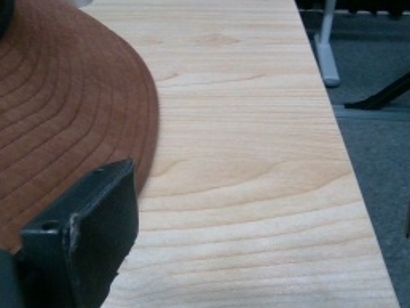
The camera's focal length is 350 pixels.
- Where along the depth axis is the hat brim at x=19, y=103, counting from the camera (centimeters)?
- ~17.0 centimeters
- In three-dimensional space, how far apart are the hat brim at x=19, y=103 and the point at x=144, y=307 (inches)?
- ~4.3 inches
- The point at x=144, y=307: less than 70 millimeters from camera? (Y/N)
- N
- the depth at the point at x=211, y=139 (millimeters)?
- ~204 millimeters
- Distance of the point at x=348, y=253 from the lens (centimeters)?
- ~14.0 centimeters
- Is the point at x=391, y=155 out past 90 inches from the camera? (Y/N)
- N
